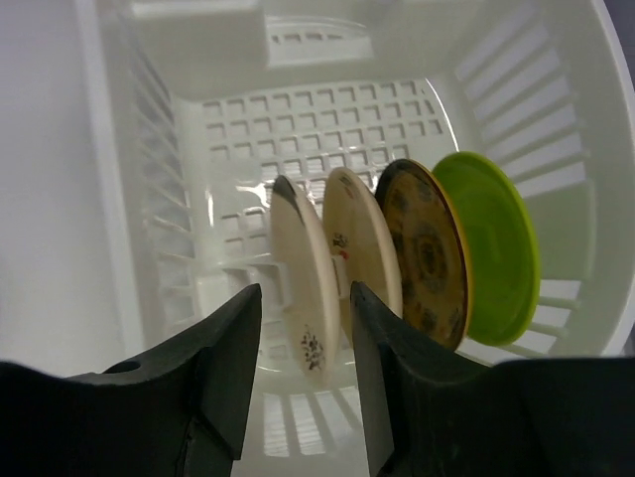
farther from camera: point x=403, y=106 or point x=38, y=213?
Point x=403, y=106.

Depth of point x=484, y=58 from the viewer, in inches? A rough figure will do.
Approximately 13 inches.

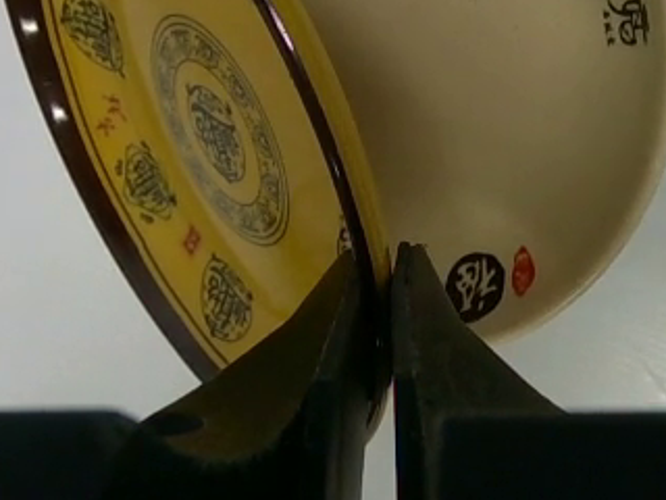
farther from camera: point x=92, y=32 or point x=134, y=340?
Point x=134, y=340.

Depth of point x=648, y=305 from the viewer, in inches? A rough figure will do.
Approximately 8 inches.

